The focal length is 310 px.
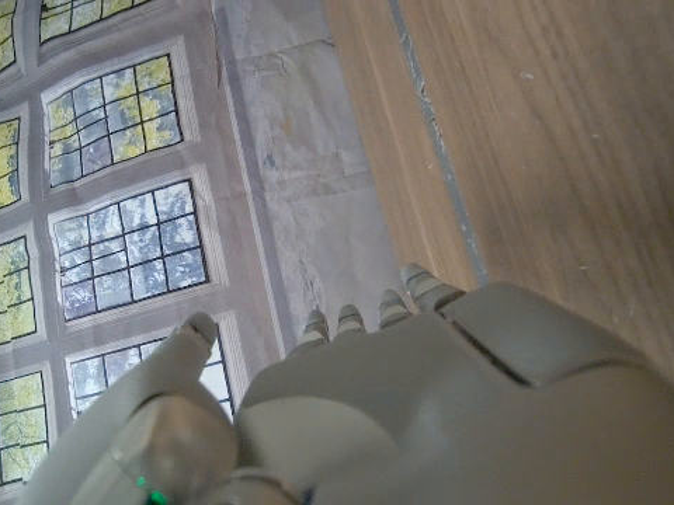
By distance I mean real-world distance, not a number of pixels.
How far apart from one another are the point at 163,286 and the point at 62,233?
0.229 m

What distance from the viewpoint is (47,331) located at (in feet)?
1.655

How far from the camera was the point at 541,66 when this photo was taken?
0.458 ft

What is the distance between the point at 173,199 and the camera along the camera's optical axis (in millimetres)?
519

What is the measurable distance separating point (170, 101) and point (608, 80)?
617mm

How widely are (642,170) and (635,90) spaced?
0.90 inches

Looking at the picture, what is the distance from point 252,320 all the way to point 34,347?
417 millimetres

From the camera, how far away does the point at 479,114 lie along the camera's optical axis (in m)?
0.190

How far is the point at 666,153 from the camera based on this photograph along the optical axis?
0.105 meters

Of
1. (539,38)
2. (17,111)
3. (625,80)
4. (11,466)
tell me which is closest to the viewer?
(625,80)

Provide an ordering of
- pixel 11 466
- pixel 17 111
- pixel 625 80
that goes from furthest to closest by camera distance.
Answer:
pixel 17 111
pixel 11 466
pixel 625 80

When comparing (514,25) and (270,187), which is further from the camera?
(270,187)

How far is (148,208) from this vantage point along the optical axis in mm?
518

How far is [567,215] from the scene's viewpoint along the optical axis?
14.8 centimetres

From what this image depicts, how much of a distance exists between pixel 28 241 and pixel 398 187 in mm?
671

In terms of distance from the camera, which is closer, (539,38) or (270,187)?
(539,38)

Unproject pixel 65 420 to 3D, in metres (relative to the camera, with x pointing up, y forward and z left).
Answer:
(-0.268, 0.484, 0.473)

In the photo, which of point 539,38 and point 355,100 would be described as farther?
point 355,100

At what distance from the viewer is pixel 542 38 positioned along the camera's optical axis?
5.33 inches

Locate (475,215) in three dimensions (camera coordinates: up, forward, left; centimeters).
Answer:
(2.3, 22.6, -9.2)

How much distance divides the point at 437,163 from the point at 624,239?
0.499 feet

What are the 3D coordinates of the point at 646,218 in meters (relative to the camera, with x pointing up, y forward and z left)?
(0.010, 0.116, -0.101)

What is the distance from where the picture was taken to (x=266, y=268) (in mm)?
507
